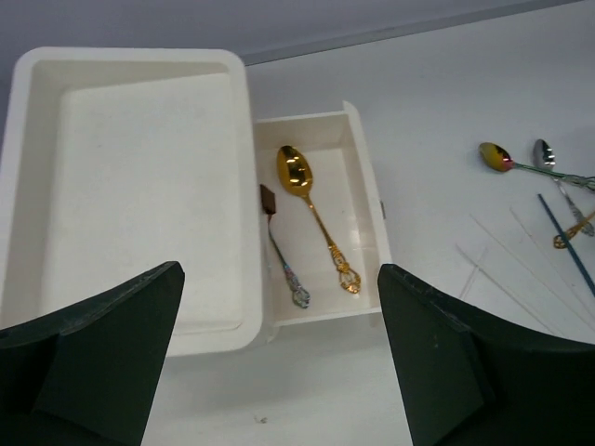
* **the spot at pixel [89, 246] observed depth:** 0.30 m.
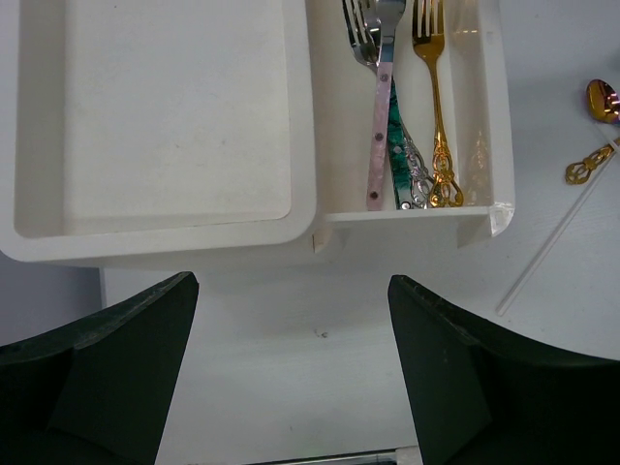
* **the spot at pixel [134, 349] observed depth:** 0.10 m.
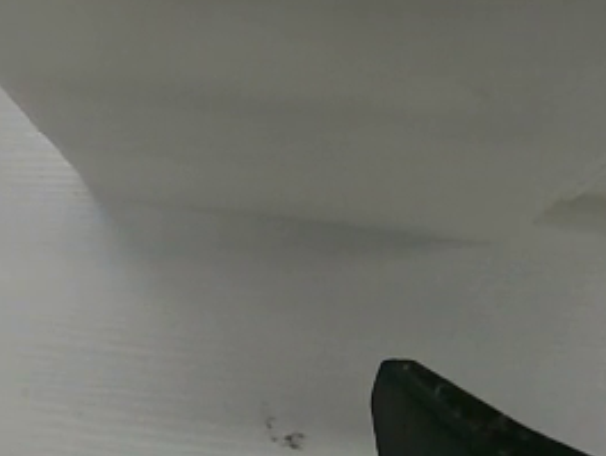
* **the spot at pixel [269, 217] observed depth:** 0.36 m.
